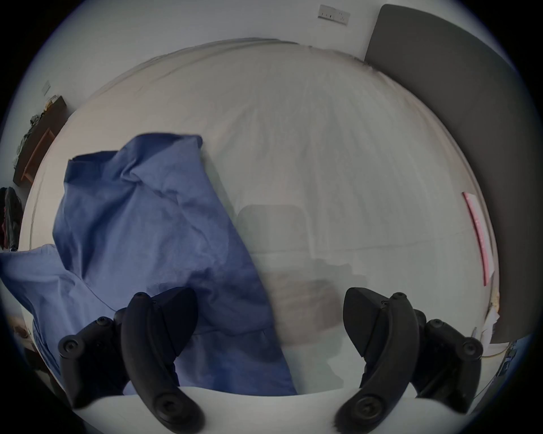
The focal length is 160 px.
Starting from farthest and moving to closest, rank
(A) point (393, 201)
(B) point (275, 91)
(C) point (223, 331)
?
(B) point (275, 91) → (A) point (393, 201) → (C) point (223, 331)

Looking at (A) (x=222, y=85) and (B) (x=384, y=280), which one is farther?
(A) (x=222, y=85)

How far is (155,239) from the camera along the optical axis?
3.18 inches

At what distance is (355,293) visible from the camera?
0.062 m

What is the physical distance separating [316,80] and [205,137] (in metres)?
0.273

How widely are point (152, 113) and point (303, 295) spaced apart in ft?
1.068

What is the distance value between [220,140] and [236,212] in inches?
3.47

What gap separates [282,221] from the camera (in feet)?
0.412

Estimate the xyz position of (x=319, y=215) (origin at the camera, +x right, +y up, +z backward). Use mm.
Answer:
(39, 1, -130)

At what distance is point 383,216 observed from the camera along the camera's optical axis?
0.135m

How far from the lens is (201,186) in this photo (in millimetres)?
90

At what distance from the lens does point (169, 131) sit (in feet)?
0.523

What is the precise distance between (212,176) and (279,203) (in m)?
0.066

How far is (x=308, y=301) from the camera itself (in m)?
0.104

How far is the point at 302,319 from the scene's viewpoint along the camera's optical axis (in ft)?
0.324

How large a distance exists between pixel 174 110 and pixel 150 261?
227mm

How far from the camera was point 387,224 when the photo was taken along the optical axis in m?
0.132

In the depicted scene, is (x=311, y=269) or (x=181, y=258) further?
(x=311, y=269)

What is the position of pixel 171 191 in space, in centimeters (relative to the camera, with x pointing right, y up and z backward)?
(-6.5, 1.7, -9.0)

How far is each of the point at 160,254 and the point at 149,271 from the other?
0.014m

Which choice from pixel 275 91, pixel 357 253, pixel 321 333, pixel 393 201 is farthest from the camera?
pixel 275 91

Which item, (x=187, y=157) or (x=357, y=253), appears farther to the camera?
(x=357, y=253)

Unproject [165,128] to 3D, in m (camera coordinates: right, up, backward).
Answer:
(-0.142, 0.118, -0.162)
